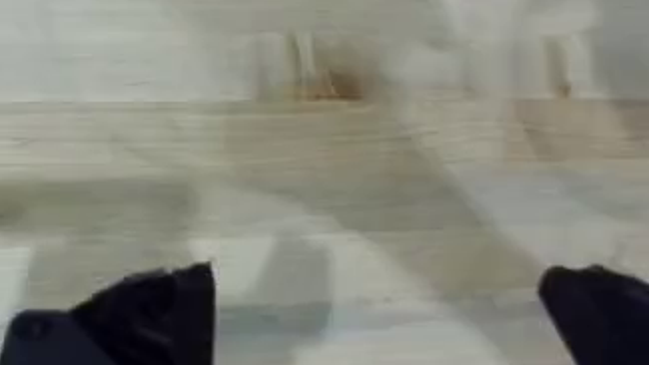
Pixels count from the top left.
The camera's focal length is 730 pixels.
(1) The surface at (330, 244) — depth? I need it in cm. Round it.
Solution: about 50 cm
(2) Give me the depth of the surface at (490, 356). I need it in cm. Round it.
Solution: about 54 cm
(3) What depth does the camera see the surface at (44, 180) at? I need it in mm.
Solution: about 441 mm
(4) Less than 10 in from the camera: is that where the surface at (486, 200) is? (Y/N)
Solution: N
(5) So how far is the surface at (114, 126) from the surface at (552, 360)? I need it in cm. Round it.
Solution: about 36 cm
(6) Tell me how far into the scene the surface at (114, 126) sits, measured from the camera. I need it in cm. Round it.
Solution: about 46 cm
